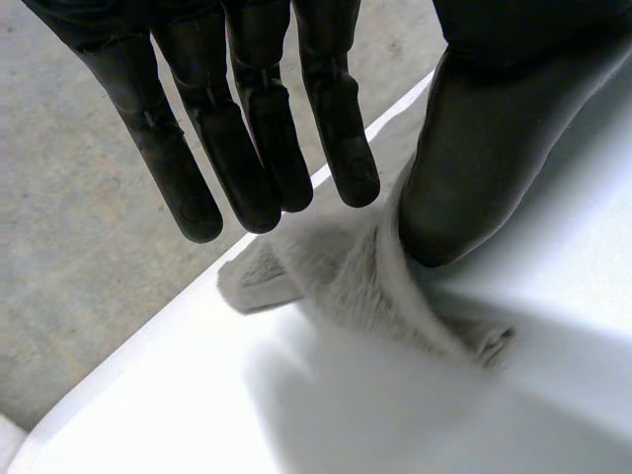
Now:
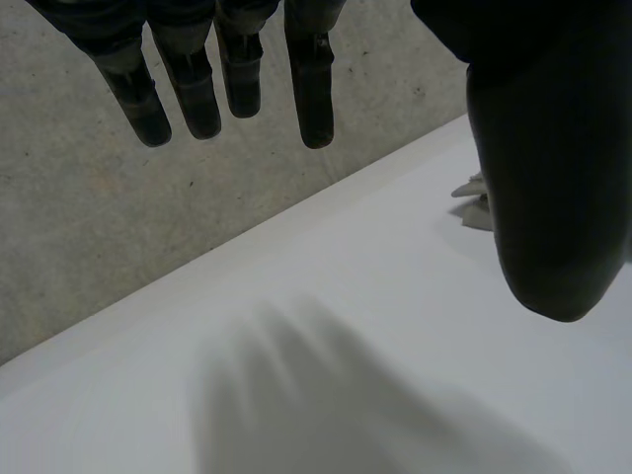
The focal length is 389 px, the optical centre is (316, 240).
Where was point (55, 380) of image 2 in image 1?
[105, 406]
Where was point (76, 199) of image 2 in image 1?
[84, 230]
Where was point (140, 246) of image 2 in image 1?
[157, 262]
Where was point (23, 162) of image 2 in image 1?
[24, 204]
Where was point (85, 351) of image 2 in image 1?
[127, 372]
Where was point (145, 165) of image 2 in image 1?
[143, 180]
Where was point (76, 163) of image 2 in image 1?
[75, 193]
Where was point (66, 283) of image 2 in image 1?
[94, 315]
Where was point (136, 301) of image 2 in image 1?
[166, 316]
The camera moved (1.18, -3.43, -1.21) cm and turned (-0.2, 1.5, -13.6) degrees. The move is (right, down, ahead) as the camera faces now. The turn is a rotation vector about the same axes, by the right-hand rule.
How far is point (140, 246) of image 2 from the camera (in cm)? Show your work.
In image 1: (157, 262)
Lens distortion: small
With the camera's turn undone = (157, 262) rotated by (0.2, -1.5, 13.6) degrees = (145, 221)
Disparity in y = 221 − 246 = -25 px
Pixels from centre = 221 − 240 = -19 px
Depth = (focal length × move down − pixels from centre × move ahead) ÷ disparity = (389 × (-3.43) − (-19) × (-1.21)) ÷ (-25) = (-1334.27 − 22.99) ÷ (-25) = -1357.26 ÷ (-25) = 54.3 cm
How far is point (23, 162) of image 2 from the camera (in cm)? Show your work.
In image 1: (24, 204)
Lens distortion: small
With the camera's turn undone = (24, 204) rotated by (0.2, -1.5, 13.6) degrees = (25, 132)
Disparity in y = 132 − 162 = -30 px
Pixels from centre = 132 − 240 = -108 px
Depth = (focal length × move down − pixels from centre × move ahead) ÷ disparity = (389 × (-3.43) − (-108) × (-1.21)) ÷ (-30) = (-1334.27 − 130.68) ÷ (-30) = -1464.95 ÷ (-30) = 48.8 cm
